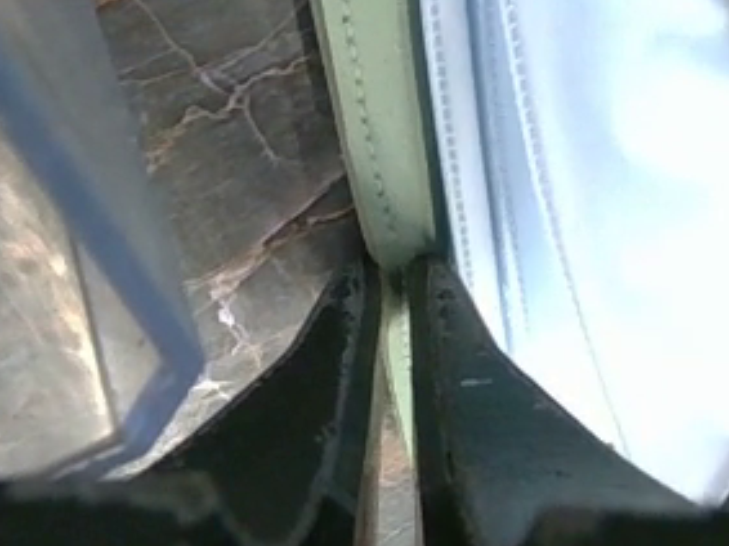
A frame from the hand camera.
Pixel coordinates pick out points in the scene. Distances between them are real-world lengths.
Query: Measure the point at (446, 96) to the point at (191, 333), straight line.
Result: Roughly 2.0 inches.
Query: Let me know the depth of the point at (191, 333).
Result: Roughly 6.0 inches.
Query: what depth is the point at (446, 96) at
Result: Roughly 4.9 inches.
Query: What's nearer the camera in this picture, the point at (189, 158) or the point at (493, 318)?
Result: The point at (189, 158).
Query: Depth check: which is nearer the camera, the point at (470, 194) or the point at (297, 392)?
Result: The point at (297, 392).
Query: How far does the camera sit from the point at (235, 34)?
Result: Roughly 4.7 inches.
